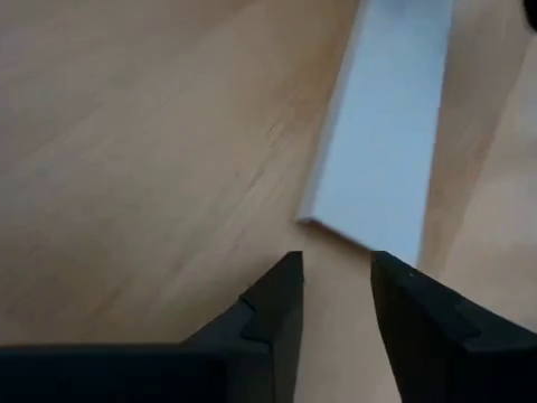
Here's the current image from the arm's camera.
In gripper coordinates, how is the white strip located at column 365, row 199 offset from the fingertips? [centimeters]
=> 1.1 centimeters to the right / 1.2 centimeters up / 2.9 centimeters forward.
